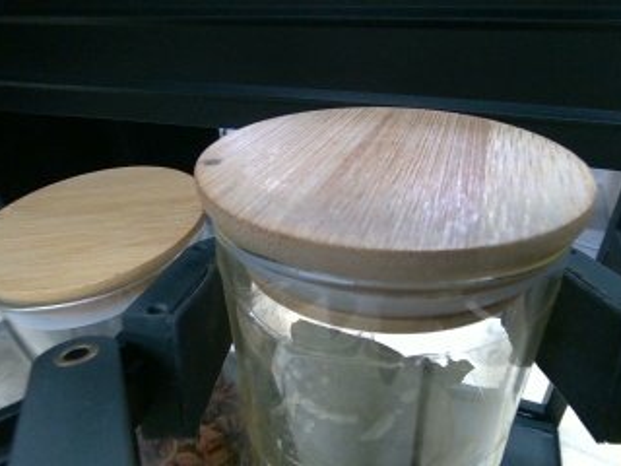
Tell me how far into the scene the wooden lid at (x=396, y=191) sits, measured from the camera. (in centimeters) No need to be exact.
Looks like 6 cm.

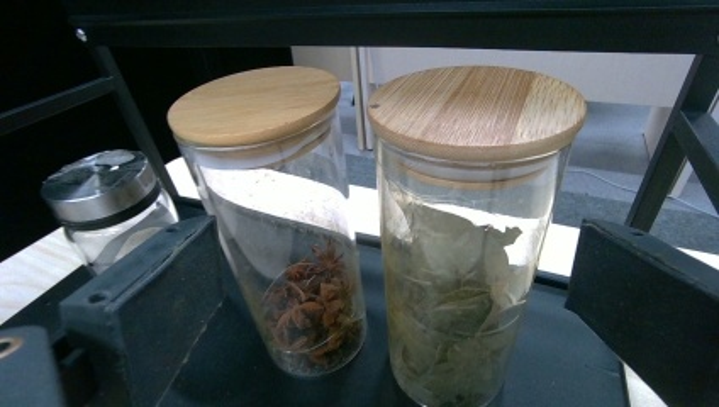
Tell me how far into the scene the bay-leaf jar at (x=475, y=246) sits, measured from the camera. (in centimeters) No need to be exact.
Looks like 12 cm.

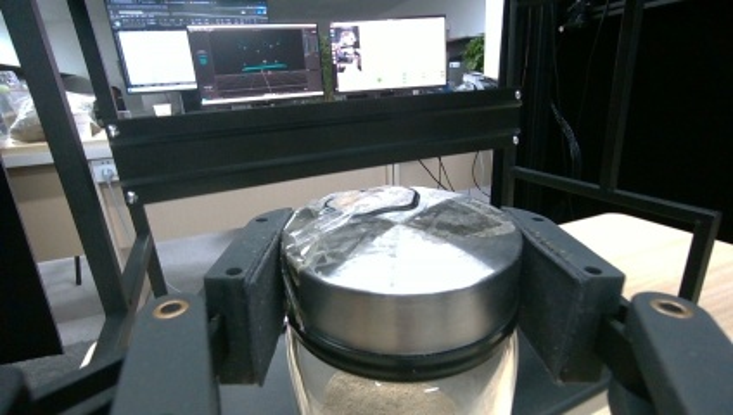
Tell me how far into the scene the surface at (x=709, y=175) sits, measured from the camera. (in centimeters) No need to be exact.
Looks like 102 cm.

